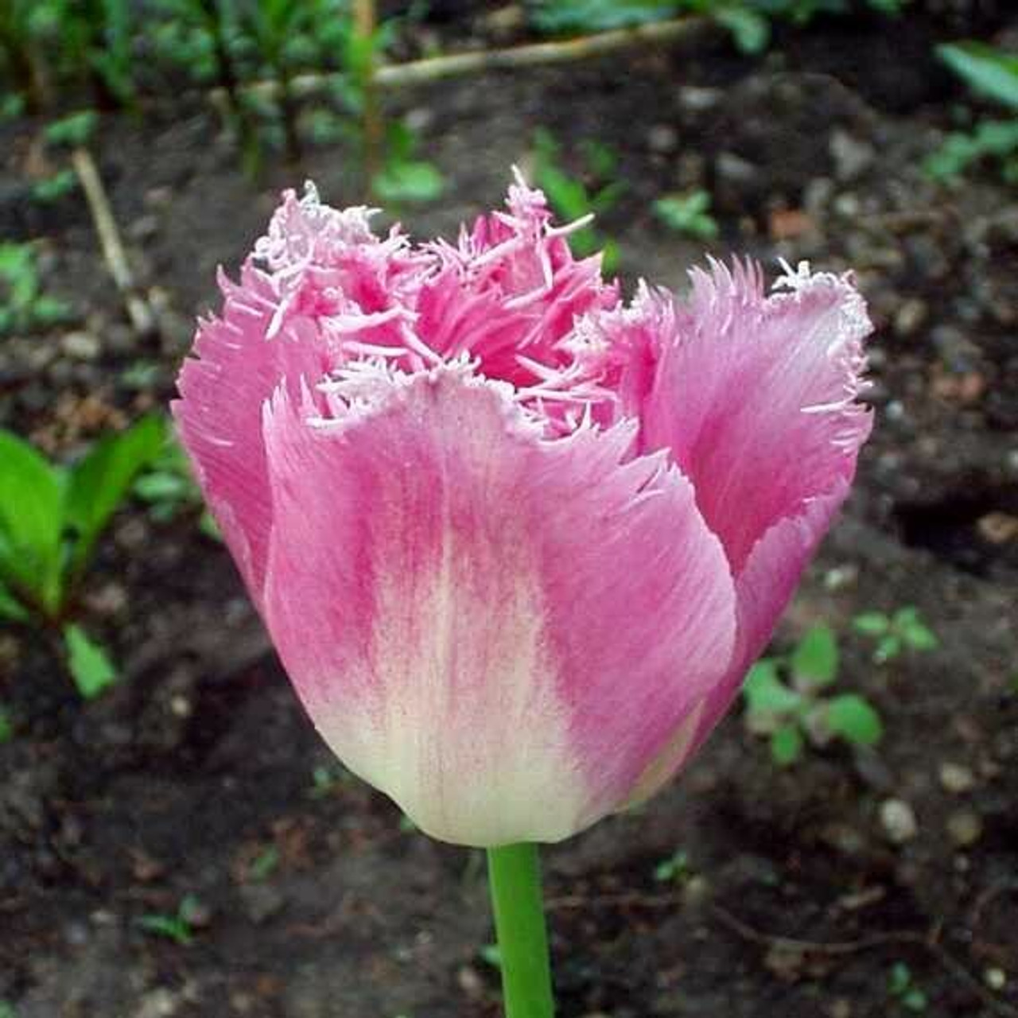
Is it the pink tulip or the small green sprout at column 806, row 701 that's closer to the camera? Format: JSON
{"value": "pink tulip"}
I'd like to know the width of the pink tulip. Answer in centimeters. Format: JSON
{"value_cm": 7.0}
Before the grasp: does the pink and white petal at column 489, row 603 fit within a 3 centimeters grip aperture? Format: JSON
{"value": false}
Is the small green sprout at column 806, row 701's width bigger than 5 centimeters? Format: JSON
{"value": false}
